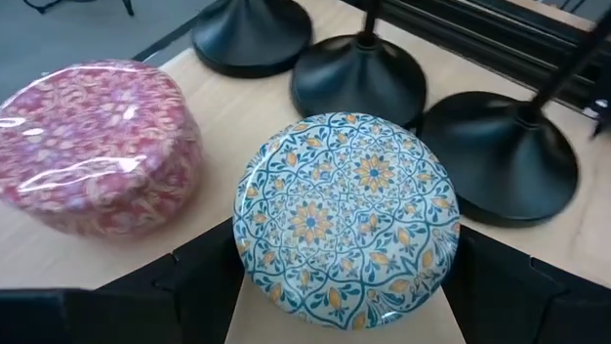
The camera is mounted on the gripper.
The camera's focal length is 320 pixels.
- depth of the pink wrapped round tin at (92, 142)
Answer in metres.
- Looks like 0.099 metres.
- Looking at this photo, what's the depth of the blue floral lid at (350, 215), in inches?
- About 3.4 inches.
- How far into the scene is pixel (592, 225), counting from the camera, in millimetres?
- Somewhere near 283 millimetres.
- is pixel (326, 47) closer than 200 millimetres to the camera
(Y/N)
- Y.
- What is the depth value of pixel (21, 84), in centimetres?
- Depth: 153.6 centimetres.
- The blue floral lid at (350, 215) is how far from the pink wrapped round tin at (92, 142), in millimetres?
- My estimate is 83 millimetres.
